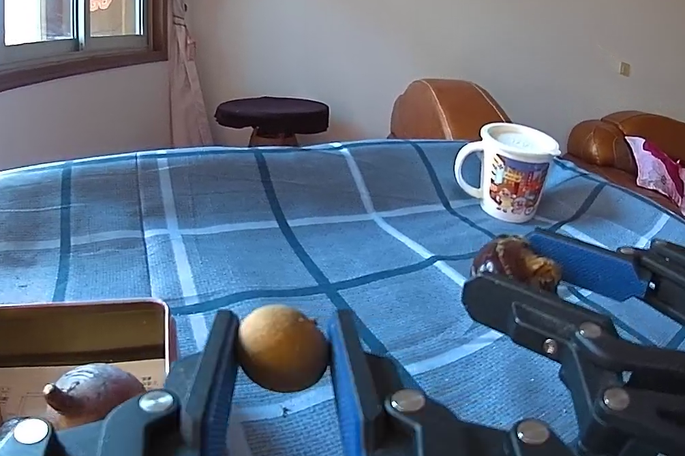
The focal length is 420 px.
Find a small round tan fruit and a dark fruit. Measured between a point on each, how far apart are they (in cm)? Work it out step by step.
Small round tan fruit: at (283, 348), depth ≈ 10.4 cm
Dark fruit: at (516, 264), depth ≈ 13.2 cm
Gap in the image plane ≈ 8.5 cm
Depth gap = 13.2 - 10.4 = 2.8 cm
Straight-line distance = √(gap in the image plane² + depth gap²) = √(8.5² + 2.8²) = 8.9 cm
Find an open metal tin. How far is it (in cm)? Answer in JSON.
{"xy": [56, 320], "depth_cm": 21.0}
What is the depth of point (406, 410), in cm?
7.5
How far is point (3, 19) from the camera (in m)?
1.091
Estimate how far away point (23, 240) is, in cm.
33.4
